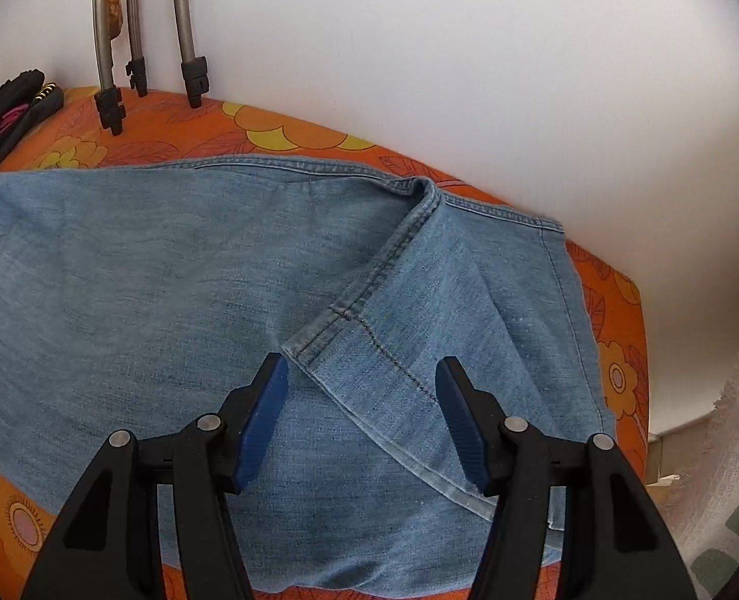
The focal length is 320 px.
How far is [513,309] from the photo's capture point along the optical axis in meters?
0.200

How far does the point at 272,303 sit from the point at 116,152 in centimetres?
25.9

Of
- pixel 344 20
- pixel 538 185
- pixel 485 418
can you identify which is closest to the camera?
pixel 485 418

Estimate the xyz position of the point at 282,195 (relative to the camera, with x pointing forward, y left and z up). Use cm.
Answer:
(20.4, 5.9, 7.1)

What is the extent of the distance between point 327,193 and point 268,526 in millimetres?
203

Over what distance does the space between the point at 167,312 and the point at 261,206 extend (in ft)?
0.303

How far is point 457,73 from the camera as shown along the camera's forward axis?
0.662 ft

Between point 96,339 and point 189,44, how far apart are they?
0.918 ft

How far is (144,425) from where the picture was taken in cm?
11.3

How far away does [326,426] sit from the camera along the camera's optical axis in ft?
0.437

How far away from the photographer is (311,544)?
0.359 feet

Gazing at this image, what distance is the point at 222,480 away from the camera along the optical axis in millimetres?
60

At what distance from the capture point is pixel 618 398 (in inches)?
7.92

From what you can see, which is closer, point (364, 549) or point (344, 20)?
point (364, 549)

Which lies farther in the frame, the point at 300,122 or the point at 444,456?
the point at 300,122

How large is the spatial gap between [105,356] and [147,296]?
4.3 cm

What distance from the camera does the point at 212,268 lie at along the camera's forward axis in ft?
0.536

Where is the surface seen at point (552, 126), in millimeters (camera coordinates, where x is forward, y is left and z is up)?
(205, -155, 142)

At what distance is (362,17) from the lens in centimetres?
18.1

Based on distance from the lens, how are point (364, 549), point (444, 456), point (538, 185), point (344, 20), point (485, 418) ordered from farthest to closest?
point (538, 185) > point (344, 20) > point (444, 456) > point (364, 549) > point (485, 418)

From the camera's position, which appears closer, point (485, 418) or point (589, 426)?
point (485, 418)

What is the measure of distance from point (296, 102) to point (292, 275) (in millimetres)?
210

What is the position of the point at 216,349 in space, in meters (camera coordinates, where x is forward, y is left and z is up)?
(0.141, 0.074, -0.025)
